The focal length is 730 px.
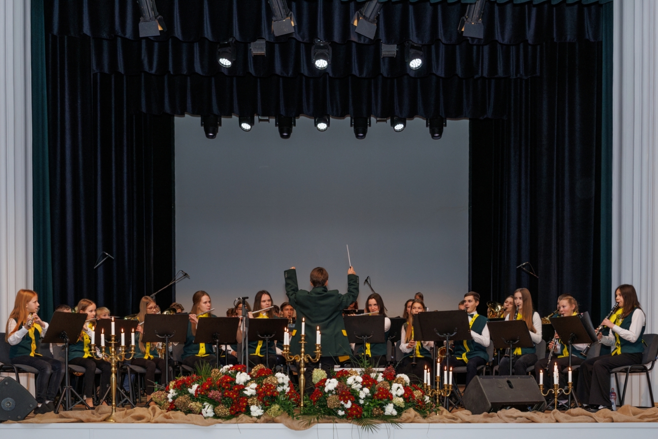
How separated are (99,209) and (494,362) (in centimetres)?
494

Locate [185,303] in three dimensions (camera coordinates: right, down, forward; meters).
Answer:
(-2.01, 1.19, 10.21)

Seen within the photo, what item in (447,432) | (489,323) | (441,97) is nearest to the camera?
(447,432)

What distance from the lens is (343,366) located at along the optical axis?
270 inches

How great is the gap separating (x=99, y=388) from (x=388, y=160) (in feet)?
17.6

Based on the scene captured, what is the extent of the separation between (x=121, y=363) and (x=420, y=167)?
213 inches

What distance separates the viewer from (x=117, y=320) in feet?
20.4

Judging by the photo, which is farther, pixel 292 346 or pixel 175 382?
pixel 292 346

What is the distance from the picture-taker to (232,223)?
408 inches

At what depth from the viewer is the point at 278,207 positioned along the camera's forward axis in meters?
10.4

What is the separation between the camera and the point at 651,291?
656 centimetres

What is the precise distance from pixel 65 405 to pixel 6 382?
1.70 metres

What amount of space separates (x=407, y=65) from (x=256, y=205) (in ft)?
11.1

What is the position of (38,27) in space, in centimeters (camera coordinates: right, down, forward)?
(-270, -179, 676)

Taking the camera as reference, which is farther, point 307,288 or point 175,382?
point 307,288

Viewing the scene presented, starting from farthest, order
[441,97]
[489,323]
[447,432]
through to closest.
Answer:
[441,97] > [489,323] > [447,432]

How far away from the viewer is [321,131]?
10.5 metres

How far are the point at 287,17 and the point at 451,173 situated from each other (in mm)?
4725

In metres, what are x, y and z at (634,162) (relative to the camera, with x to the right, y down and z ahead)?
(2.85, -0.53, 6.78)

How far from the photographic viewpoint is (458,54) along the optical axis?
8016 mm

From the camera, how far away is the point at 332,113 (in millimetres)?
9047

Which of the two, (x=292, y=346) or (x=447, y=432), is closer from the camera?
(x=447, y=432)

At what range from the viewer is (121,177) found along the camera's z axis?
9.18 metres
